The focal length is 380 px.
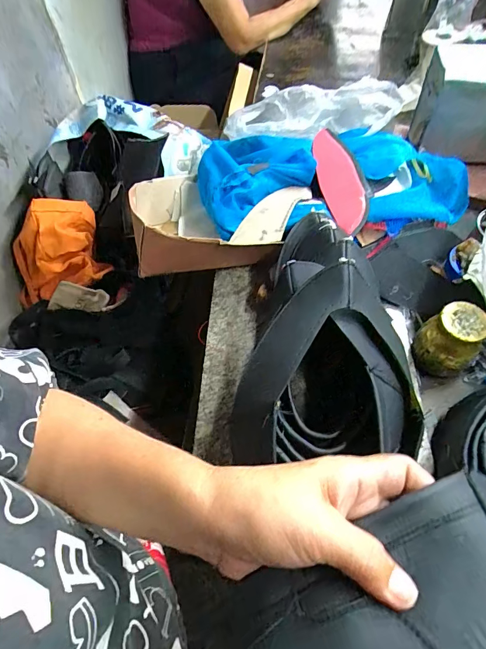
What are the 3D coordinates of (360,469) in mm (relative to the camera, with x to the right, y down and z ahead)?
(66, 81, 214)

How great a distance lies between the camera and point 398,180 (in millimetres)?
561

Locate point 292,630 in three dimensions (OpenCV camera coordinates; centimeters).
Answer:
(2.4, 14.9, 18.6)

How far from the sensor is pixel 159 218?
0.658m

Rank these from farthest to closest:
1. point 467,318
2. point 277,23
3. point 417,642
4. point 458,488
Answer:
point 277,23 → point 467,318 → point 458,488 → point 417,642

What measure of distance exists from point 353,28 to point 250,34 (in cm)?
31.8

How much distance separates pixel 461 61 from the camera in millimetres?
871

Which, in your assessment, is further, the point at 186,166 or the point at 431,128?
the point at 186,166

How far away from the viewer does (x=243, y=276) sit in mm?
578

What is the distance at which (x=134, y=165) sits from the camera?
0.691m

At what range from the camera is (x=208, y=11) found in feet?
3.332

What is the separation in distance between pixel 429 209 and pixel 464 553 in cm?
46.7

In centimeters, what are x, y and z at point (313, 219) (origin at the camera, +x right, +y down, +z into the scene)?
(9.3, -13.7, 50.0)

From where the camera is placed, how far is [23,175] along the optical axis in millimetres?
820

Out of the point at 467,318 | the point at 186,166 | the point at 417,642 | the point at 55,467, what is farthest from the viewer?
the point at 186,166

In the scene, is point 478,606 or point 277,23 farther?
point 277,23

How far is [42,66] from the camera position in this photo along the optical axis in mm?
787

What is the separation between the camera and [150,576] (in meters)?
0.332

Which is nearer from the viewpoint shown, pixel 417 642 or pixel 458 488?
pixel 417 642

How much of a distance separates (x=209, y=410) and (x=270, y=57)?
3.236 ft

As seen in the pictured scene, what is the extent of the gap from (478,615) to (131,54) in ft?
4.963

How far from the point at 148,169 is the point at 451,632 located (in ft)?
2.396

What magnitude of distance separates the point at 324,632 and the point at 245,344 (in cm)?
35.6
